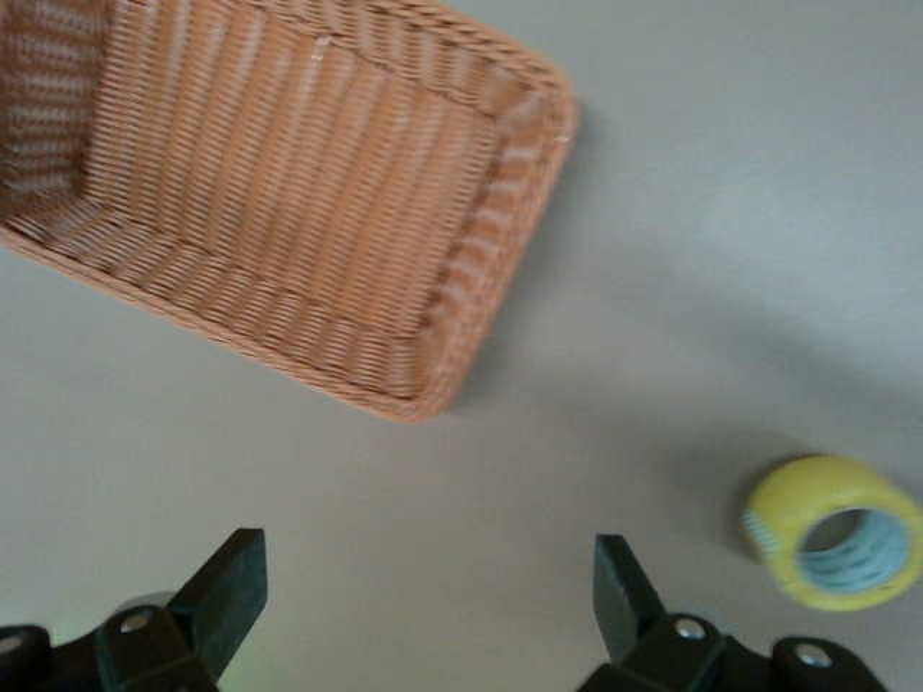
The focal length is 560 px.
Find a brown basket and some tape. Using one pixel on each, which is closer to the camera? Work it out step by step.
Brown basket: pixel (312, 180), depth: about 39.6 cm
Tape: pixel (870, 562), depth: about 43.6 cm
Compare the depths: 39.6 < 43.6
Answer: brown basket
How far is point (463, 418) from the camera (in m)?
0.453
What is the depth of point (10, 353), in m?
0.463
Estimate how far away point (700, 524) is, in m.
0.471
